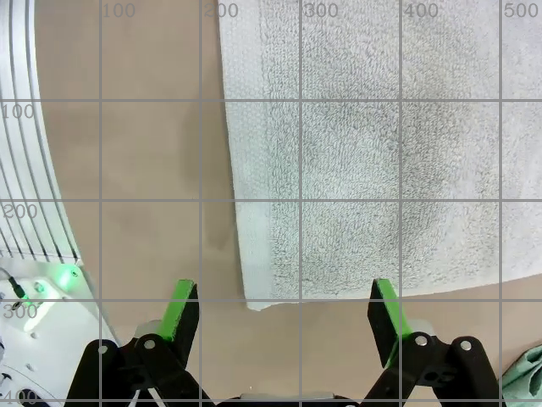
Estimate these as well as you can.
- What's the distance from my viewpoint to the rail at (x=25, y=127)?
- 10.3 inches
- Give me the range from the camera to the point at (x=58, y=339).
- 12.1 inches
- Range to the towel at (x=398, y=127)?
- 5.2 inches
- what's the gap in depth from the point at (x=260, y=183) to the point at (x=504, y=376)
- 4.3 inches
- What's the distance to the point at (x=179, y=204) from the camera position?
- 5.9 inches
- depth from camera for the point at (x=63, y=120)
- 5.0 inches
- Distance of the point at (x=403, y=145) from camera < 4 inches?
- No
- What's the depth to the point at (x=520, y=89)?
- 4.6 inches
